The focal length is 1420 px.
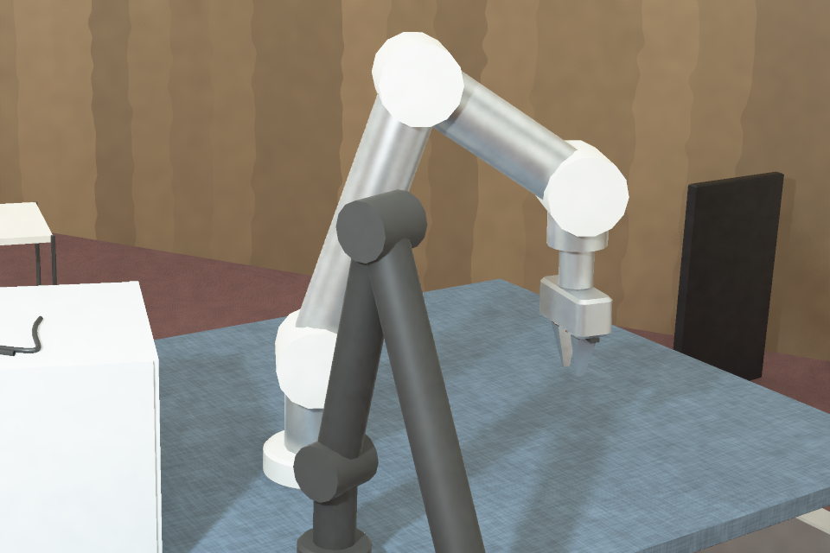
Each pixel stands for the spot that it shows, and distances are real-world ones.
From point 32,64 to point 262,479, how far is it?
13.033 feet

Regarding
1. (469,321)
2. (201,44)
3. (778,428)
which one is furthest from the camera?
(201,44)

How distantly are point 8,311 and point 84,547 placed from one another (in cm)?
27.5

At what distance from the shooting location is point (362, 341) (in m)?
1.401

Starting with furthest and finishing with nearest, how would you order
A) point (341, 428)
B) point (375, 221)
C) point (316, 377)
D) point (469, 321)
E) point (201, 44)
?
point (201, 44) > point (469, 321) > point (316, 377) > point (341, 428) > point (375, 221)

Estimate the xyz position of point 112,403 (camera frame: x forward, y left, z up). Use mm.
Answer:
(1406, 298, -125)

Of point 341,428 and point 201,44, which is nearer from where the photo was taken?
point 341,428

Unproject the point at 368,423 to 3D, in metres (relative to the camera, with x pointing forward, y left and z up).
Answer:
(1.905, 0.062, -0.197)

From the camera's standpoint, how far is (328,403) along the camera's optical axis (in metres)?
1.440

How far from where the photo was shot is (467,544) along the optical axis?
1324 millimetres

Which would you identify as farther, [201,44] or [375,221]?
[201,44]

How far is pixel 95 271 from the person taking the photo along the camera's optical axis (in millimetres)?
5037

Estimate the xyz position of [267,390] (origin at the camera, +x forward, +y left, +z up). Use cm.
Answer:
(200.7, 20.8, -16.2)

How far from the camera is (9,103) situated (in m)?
5.439

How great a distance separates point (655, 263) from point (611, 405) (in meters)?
2.605

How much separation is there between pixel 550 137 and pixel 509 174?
2.47 inches

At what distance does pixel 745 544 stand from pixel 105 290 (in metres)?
1.529

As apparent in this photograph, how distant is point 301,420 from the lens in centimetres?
170.1

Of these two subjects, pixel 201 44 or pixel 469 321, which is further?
pixel 201 44

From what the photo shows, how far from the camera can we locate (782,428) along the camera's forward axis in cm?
194.1

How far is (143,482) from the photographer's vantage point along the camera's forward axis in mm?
1438

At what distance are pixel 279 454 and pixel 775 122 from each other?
2.933 meters

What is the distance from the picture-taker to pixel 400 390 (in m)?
1.348
